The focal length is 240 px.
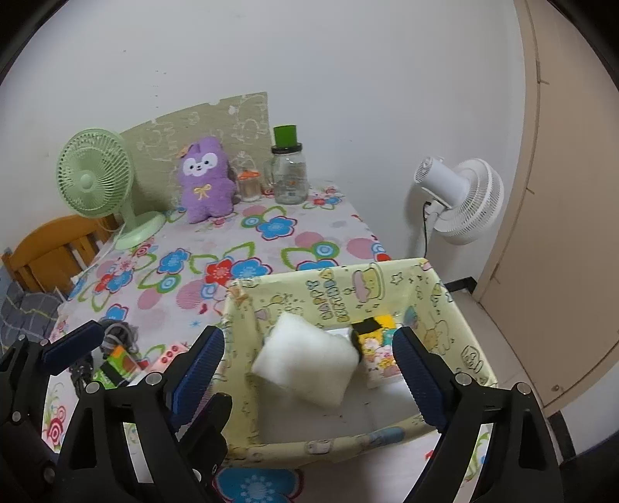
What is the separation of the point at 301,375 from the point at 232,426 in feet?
0.281

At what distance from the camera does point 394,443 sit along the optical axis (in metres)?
0.103

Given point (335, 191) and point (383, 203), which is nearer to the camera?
point (335, 191)

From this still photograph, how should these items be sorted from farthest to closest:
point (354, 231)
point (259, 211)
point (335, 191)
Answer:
point (335, 191)
point (259, 211)
point (354, 231)

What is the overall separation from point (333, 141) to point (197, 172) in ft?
1.253

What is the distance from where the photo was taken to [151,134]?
48.5 cm

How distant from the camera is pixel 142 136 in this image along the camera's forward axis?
47.8 cm

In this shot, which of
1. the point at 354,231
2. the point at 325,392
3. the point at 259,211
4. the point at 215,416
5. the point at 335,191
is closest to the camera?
the point at 215,416

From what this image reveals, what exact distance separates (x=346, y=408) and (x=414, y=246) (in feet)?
2.817

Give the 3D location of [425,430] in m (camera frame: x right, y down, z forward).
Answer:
(0.071, 0.099, 0.104)

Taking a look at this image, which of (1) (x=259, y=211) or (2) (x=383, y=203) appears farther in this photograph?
(2) (x=383, y=203)

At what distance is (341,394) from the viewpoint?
7.86 inches

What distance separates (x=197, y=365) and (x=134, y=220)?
2.073ft

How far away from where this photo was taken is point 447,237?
0.628m

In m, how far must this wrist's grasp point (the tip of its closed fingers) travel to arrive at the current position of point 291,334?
0.097

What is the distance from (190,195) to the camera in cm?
50.6

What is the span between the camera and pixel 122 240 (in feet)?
1.584

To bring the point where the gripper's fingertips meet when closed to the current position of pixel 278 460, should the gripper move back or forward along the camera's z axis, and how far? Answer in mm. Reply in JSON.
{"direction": "back", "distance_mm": 30}

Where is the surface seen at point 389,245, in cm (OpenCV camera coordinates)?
(31.9, -7.6, 89.3)

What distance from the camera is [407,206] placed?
0.793 m

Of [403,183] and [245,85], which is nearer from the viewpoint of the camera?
[245,85]

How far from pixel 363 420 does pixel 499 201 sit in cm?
63.3

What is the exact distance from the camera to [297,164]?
0.508m

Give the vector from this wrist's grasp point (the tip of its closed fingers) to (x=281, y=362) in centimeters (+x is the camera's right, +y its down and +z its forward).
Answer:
(-2.4, 5.1, 7.1)

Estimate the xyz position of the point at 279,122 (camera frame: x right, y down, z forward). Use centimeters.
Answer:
(-7.7, -38.5, 55.9)

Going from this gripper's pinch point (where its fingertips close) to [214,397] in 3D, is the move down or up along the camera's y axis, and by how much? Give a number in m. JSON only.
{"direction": "down", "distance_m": 0.022}

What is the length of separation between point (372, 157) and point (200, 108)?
20.53 inches
